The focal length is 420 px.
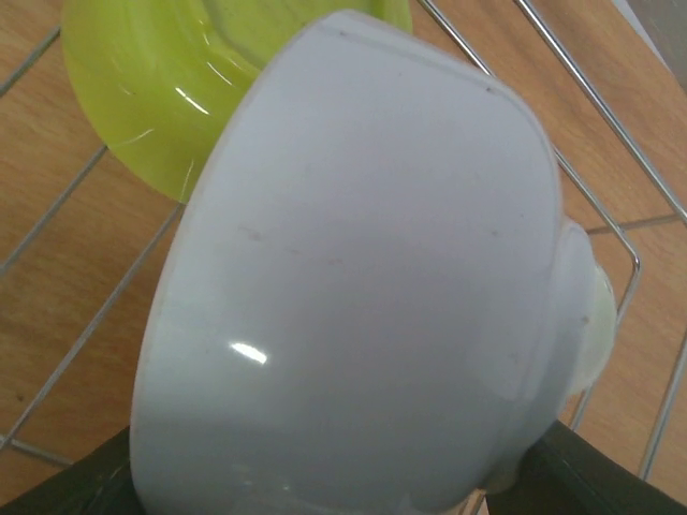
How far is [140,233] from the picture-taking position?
162 mm

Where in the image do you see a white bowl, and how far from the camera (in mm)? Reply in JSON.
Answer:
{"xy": [354, 290], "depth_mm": 52}

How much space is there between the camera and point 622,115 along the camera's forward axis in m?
0.289

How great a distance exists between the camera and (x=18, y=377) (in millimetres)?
146

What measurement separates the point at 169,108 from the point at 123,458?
0.083 metres

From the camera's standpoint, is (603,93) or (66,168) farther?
(603,93)

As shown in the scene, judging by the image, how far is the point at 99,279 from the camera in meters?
0.156

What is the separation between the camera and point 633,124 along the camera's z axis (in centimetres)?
29.6

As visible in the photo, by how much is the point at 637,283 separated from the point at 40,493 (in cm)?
35.0

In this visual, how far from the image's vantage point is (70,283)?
0.152m

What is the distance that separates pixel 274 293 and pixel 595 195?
0.292 meters

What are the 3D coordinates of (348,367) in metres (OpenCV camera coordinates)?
(0.001, 0.014, 0.053)

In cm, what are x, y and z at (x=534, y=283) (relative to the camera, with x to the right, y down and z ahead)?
(2.6, 0.4, 5.7)

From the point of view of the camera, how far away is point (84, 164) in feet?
0.506

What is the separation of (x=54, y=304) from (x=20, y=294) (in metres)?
0.011

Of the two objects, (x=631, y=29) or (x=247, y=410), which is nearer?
(x=247, y=410)

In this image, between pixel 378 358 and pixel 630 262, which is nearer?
pixel 378 358

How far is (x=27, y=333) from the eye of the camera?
147mm
